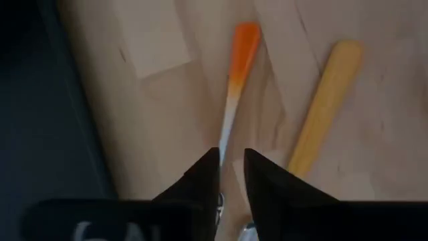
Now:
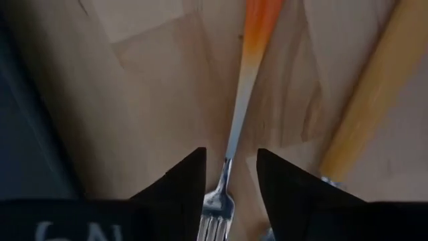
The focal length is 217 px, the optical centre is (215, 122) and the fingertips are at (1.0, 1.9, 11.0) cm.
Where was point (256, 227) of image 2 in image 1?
[241, 219]
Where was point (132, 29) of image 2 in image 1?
[155, 69]
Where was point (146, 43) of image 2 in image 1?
[165, 79]
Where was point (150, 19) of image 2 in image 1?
[168, 63]
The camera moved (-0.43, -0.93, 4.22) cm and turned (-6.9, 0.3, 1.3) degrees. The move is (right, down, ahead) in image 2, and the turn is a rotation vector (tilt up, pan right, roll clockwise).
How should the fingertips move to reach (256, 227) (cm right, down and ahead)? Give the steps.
In image 1: (241, 219)
Lens distortion: small
With the camera's turn undone = (241, 219) rotated by (6.9, -0.3, -1.3) degrees = (241, 189)
Parallax in y = 189 - 227 = -38 px
Pixels from centre = 189 - 122 = 67 px
Depth = (focal length · move down - pixels from centre · move ahead) / parallax = (217 · (-0.93) - 67 · 4.22) / (-38) = (-201.81 - 282.74) / (-38) = -484.55 / (-38) = 12.8 cm
Right of the camera = (x - centre x) · depth / focal length = (256 - 215) · 12.8 / 217 = 2.4 cm
Down from the camera = (y - centre y) · depth / focal length = (227 - 122) · 12.8 / 217 = 6.2 cm
Offset = (right, down, depth) - fingertips = (2.4, 6.2, 12.8) - (1.0, 1.9, 11.0) = (1.4, 4.3, 1.8) cm
Between the fingers? no
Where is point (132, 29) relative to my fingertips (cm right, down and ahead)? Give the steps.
In image 1: (155, 69)
Lens distortion: small, but the shift is too small to rely on once the turn is undone
Depth by eye ≈ 10.0 cm
Right of the camera = (x - centre x) · depth / focal length = (132 - 215) · 10.0 / 217 = -3.8 cm
Down from the camera = (y - centre y) · depth / focal length = (29 - 122) · 10.0 / 217 = -4.3 cm
Offset = (right, down, depth) - fingertips = (-3.8, -4.3, 10.0) - (1.0, 1.9, 11.0) = (-4.8, -6.2, -1.0) cm
Between the fingers? no
